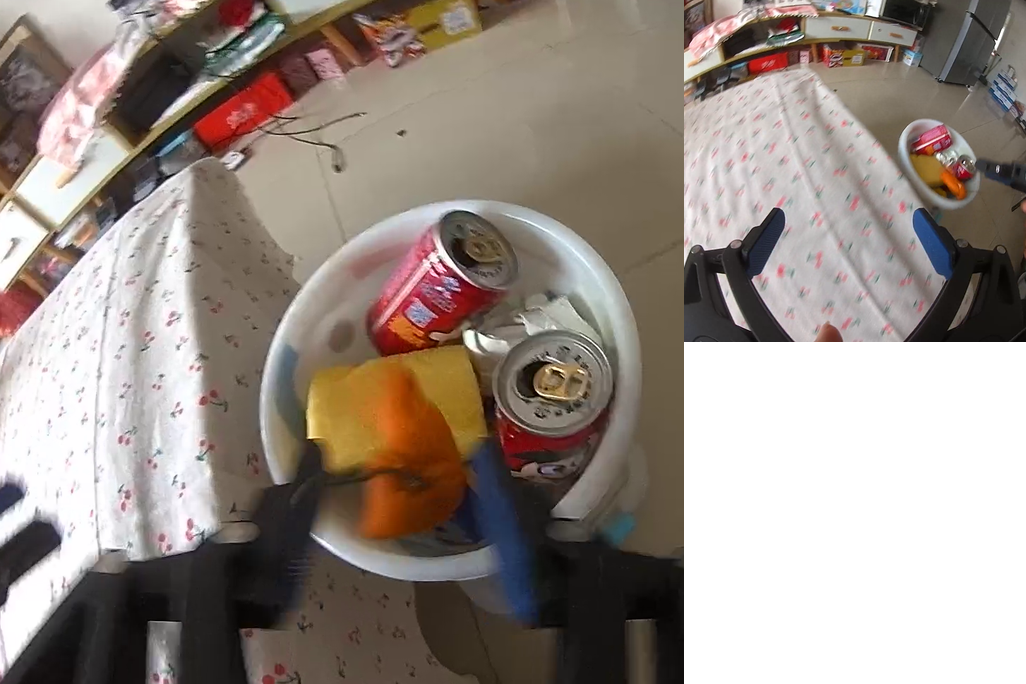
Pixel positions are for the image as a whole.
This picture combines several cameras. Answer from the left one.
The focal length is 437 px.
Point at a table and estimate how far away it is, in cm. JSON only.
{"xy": [117, 380], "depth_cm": 26.5}
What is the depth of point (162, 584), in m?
0.07
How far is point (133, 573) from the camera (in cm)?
6.5
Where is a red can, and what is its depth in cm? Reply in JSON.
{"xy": [445, 285], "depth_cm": 19.7}
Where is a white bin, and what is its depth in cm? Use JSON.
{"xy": [607, 296], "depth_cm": 16.8}
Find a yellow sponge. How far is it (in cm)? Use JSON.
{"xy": [357, 402], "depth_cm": 21.6}
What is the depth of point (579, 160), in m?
0.60
